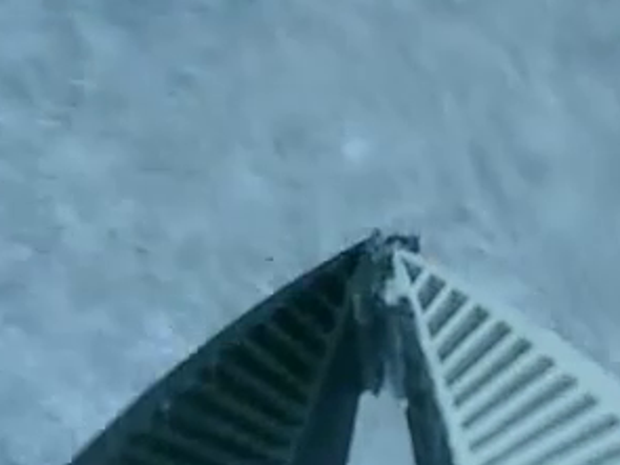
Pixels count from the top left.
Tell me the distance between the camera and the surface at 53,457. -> approximately 236 millimeters
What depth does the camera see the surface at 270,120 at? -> approximately 211 millimeters
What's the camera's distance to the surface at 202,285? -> approximately 221 millimeters
